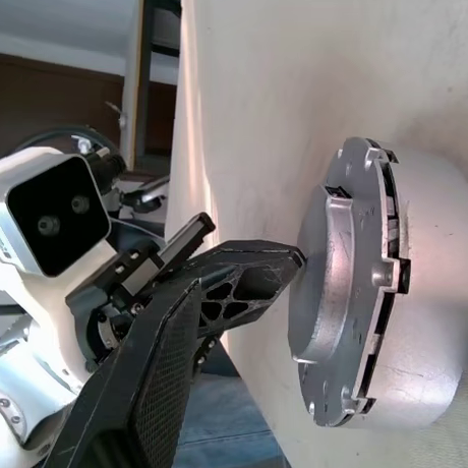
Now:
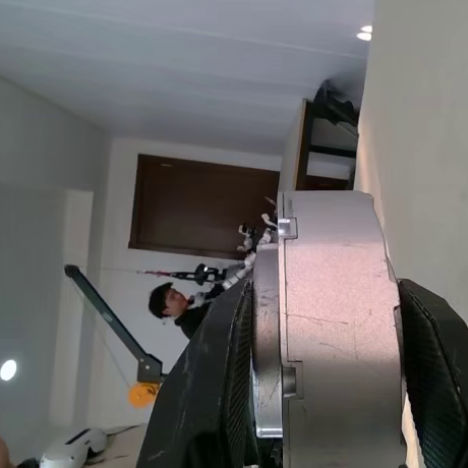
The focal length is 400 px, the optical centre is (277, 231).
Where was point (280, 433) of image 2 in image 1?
on the gripper
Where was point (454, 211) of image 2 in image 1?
[249, 64]
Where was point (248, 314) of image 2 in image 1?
on the gripper
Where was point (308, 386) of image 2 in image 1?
moved
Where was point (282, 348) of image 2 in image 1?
moved
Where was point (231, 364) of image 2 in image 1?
on the gripper
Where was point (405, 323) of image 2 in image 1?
on the gripper
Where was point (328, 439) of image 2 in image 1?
moved
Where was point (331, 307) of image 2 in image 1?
moved
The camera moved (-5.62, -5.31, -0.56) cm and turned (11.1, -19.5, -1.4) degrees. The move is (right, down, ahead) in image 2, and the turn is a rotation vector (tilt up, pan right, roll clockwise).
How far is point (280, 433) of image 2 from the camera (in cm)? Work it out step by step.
Match in image 1: it moves with the camera, so can't triangulate
Depth ≈ 8.7 cm
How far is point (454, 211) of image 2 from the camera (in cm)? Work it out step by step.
Match in image 1: (249, 64)
Lens distortion: small
With the camera's turn undone = (249, 64) rotated by (-11.1, 19.5, 1.4) degrees = (389, 147)
Shift in x = 389 - 454 = -65 px
Pixels from centre = 389 - 277 = 112 px
Depth = (focal length * move right - pixels from centre * move ahead) / shift = (400 * (-5.62) - 112 * (-0.56)) / (-65) = (-2248 - (-62.72)) / (-65) = -2185.28 / (-65) = 33.6 cm
